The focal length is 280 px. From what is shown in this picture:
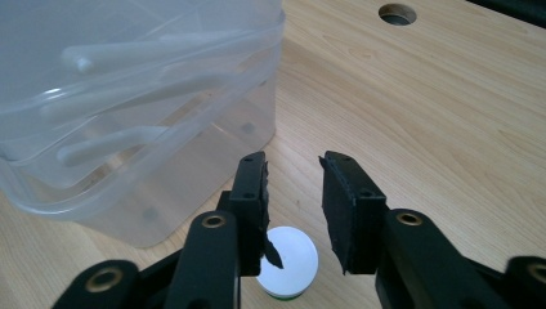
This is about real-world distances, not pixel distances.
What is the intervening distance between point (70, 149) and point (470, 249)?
272 millimetres

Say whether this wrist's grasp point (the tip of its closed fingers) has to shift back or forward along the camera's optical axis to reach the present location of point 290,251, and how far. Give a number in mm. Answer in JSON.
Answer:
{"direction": "forward", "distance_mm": 56}

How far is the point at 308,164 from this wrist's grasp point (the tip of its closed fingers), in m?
0.150

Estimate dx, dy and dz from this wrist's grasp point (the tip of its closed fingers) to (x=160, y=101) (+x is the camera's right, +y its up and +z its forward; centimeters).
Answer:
(-6.7, 3.4, 3.3)

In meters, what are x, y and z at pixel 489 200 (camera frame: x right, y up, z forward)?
(0.184, -0.039, 0.236)

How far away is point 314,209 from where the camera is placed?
0.779 feet

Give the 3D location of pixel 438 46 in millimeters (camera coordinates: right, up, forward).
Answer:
(201, 130, 337)

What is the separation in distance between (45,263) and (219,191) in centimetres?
14.7

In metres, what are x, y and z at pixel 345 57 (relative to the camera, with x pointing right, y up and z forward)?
(0.087, 0.116, 0.333)

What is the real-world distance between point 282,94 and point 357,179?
0.769ft

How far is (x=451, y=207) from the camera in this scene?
0.233m

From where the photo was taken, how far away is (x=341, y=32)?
0.356m

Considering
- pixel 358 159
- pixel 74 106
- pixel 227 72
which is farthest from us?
pixel 358 159

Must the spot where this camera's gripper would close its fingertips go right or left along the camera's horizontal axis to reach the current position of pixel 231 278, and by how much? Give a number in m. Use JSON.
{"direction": "left", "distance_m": 0.017}

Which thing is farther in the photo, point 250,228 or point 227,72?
point 227,72

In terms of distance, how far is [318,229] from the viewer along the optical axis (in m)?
0.228

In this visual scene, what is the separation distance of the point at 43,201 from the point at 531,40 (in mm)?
495

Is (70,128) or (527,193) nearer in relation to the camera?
(70,128)

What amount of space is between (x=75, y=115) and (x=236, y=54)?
0.091 meters

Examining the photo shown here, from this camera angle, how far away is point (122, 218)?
0.172m

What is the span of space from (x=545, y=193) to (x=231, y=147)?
0.880 feet

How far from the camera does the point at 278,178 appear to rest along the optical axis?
0.253 m

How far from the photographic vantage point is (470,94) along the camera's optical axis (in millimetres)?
297

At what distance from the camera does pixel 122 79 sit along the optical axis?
0.135 meters

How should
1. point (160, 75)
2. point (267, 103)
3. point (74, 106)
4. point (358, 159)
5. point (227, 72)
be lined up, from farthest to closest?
point (358, 159)
point (267, 103)
point (227, 72)
point (160, 75)
point (74, 106)

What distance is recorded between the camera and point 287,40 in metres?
0.352

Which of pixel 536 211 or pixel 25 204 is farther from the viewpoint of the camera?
pixel 536 211
